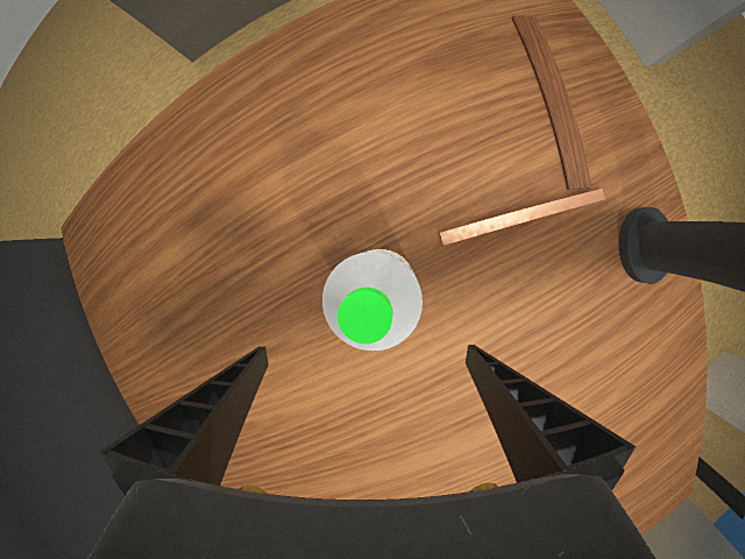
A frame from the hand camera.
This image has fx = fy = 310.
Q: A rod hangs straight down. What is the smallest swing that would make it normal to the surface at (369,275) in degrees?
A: Roughly 53 degrees.
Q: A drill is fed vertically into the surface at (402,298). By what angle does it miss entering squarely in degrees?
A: Roughly 53 degrees.
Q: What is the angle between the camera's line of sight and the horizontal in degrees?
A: Roughly 82 degrees.
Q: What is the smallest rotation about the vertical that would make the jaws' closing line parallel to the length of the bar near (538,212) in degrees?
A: Roughly 17 degrees.
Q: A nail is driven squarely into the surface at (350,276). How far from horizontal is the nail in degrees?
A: Roughly 37 degrees.
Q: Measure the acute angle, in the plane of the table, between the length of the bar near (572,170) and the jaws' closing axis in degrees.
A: Roughly 80 degrees.
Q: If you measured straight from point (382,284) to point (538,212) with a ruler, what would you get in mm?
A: Roughly 198 millimeters.
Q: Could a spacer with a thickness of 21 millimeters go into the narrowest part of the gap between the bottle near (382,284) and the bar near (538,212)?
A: Yes.
